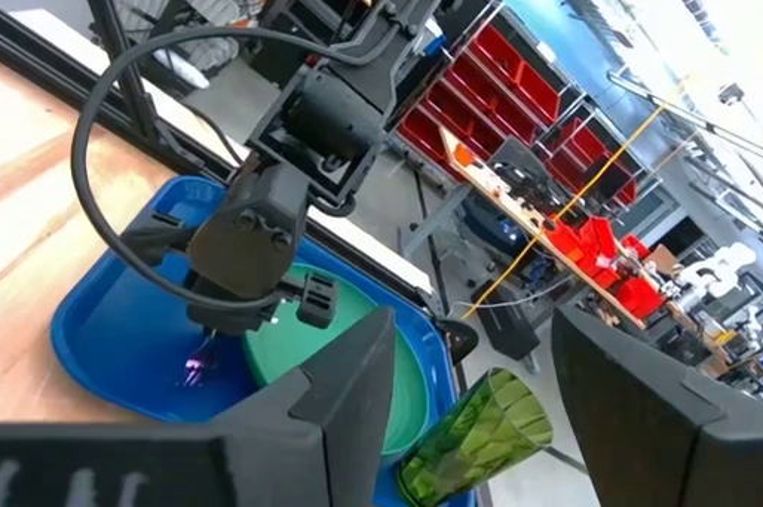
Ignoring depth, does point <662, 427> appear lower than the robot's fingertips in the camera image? yes
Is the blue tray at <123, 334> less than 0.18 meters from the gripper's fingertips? no
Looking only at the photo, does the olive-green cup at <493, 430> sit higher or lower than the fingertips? lower
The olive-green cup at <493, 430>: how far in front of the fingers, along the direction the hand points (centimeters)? approx. 25.6 centimeters
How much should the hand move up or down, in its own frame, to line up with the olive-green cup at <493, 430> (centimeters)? 25.9 centimeters down
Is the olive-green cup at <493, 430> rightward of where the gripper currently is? yes
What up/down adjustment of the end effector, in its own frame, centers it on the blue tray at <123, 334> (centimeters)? 15.1 centimeters down
